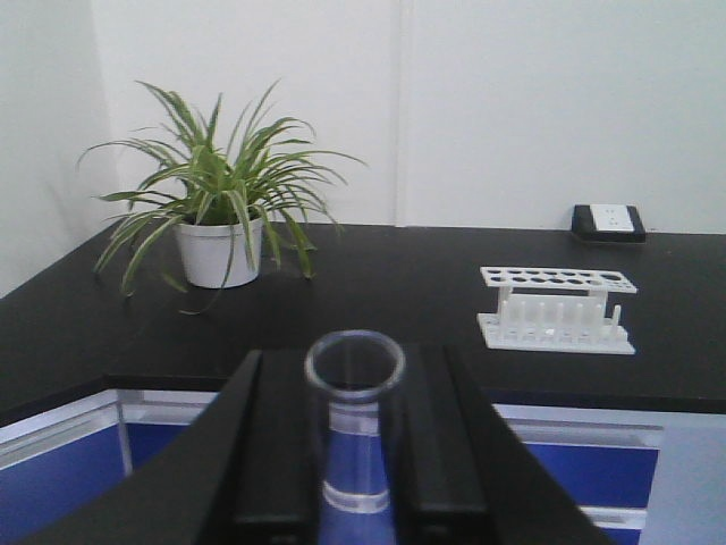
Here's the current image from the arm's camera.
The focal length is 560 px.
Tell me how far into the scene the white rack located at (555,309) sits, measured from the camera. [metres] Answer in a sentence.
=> From the viewpoint of this photo, the white rack located at (555,309) is 0.864 metres away.
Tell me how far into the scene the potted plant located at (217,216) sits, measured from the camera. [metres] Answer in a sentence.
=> From the viewpoint of this photo, the potted plant located at (217,216) is 0.998 metres away.
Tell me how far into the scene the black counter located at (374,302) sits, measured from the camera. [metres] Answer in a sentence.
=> From the viewpoint of this photo, the black counter located at (374,302) is 0.997 metres away.
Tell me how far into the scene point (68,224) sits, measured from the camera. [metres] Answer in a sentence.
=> From the viewpoint of this photo, point (68,224) is 1.205 metres away.
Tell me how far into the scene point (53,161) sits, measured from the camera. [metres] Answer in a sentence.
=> From the viewpoint of this photo, point (53,161) is 1.144 metres away.
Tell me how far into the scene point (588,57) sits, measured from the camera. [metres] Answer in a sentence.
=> From the viewpoint of this photo, point (588,57) is 1.286 metres away.
